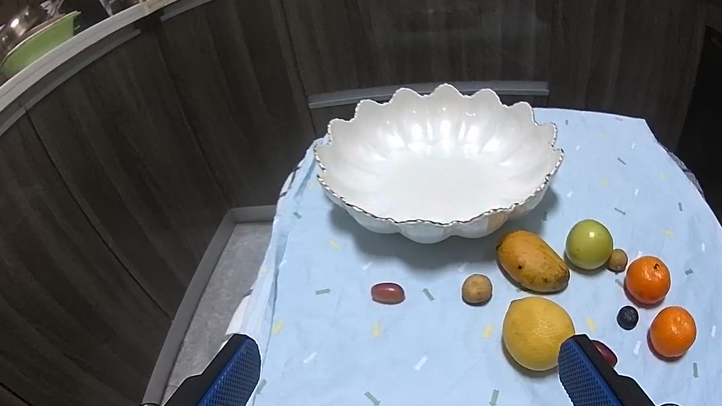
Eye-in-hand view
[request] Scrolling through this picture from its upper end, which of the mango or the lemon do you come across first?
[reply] the mango
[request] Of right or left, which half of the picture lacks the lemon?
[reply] left
